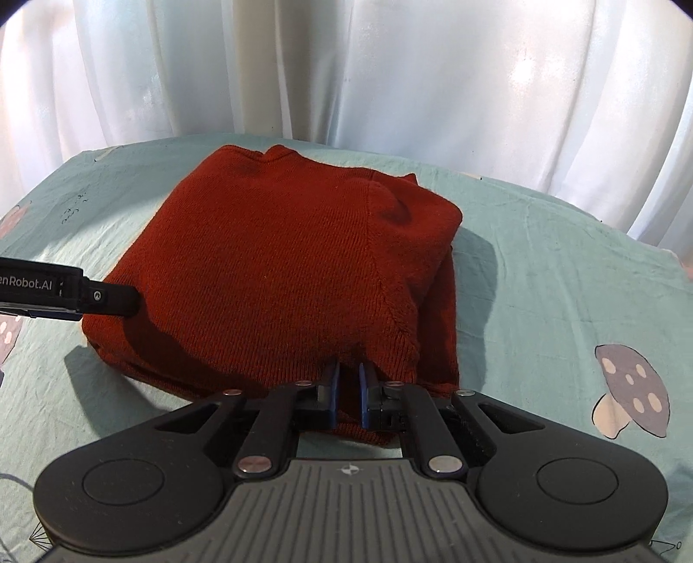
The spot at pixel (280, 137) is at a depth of 44.9 cm.
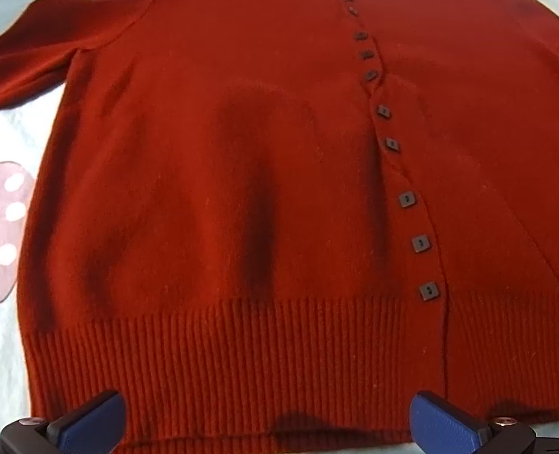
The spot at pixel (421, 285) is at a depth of 22.6 cm.
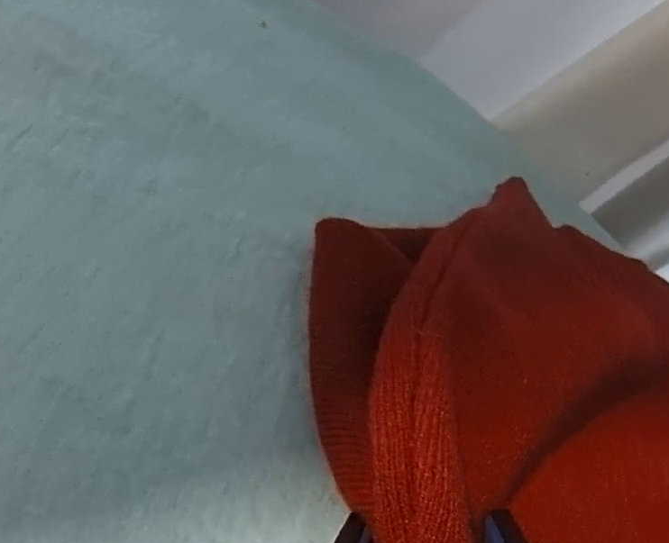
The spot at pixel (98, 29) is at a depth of 20.9 cm.
